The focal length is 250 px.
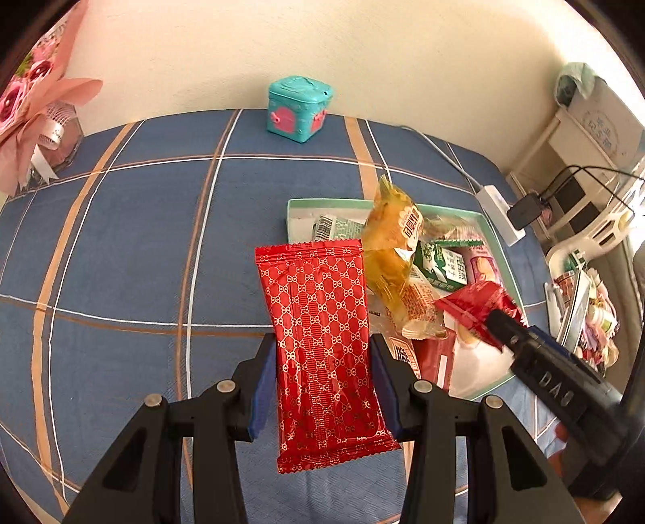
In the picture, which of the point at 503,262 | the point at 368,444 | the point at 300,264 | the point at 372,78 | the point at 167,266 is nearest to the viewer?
the point at 368,444

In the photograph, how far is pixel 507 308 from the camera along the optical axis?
15.1 centimetres

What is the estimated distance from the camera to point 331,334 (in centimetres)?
11.9

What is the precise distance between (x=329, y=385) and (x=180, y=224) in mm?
240

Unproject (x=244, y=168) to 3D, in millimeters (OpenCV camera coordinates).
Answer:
(-101, -142, 294)

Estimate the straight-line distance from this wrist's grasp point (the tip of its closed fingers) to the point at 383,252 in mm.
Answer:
85

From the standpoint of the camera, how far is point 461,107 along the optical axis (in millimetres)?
373

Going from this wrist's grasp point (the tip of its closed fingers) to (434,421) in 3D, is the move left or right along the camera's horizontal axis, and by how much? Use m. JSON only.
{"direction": "right", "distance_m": 0.035}

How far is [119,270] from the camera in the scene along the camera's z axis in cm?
20.6

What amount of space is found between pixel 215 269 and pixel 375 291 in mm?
155

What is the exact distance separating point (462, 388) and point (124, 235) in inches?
17.06

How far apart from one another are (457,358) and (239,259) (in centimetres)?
26.3

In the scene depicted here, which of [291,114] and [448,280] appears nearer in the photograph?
[448,280]

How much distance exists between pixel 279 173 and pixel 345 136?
156mm

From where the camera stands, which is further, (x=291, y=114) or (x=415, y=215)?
(x=291, y=114)

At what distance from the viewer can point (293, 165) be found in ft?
1.021

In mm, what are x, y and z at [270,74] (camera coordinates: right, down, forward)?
(-88, -348, 315)

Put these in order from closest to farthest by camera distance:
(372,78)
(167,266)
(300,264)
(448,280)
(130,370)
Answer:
(300,264) → (130,370) → (167,266) → (448,280) → (372,78)

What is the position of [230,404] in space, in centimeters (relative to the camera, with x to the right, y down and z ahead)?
(-3.0, 4.2, 7.0)

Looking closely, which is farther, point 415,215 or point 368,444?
point 415,215

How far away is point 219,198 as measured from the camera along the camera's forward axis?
267 mm

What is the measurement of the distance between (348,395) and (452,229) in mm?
230

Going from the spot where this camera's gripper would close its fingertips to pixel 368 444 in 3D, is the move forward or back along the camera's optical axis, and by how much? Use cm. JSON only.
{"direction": "back", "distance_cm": 3.2}

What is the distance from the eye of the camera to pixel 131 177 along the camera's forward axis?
0.257m

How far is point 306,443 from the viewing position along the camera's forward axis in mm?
98

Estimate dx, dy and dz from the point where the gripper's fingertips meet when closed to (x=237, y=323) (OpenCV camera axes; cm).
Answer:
(-7.7, 0.8, 8.6)

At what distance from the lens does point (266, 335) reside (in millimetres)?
120
